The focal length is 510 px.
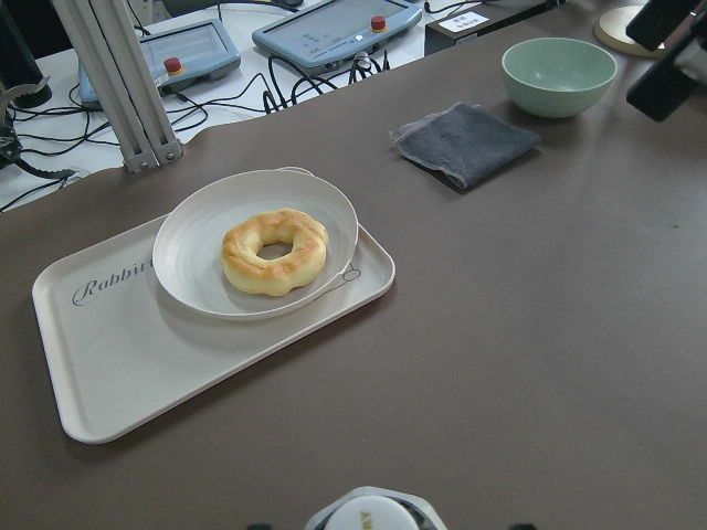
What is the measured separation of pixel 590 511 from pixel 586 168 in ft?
1.22

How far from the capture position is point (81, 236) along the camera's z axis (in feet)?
1.82

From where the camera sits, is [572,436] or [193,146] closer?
[572,436]

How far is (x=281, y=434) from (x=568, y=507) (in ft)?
0.68

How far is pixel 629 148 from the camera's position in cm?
58.9

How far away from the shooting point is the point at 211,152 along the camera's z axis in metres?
0.64

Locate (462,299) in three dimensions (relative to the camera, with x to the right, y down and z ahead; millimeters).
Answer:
(97, 29, 462)

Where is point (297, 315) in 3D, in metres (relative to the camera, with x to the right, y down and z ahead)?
(-0.050, 0.042, 0.459)

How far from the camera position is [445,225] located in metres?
0.53

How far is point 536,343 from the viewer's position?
426 mm

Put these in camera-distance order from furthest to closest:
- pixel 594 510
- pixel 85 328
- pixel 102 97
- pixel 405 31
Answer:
pixel 405 31, pixel 102 97, pixel 85 328, pixel 594 510

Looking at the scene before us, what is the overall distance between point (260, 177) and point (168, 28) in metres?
0.77

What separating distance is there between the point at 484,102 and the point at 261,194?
32.5 cm

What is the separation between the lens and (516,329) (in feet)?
1.43

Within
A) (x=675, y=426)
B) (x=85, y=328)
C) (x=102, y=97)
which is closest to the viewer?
(x=675, y=426)

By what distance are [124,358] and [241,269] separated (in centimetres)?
12.5

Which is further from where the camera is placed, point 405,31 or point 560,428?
point 405,31

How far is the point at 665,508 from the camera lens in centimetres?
33.6

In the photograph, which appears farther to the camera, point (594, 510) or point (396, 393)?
point (396, 393)

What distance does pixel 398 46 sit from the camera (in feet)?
3.29

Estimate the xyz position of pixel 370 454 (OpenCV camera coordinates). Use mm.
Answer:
(12, 136, 375)

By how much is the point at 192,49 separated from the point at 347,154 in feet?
1.90

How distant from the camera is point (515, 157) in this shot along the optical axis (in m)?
0.58
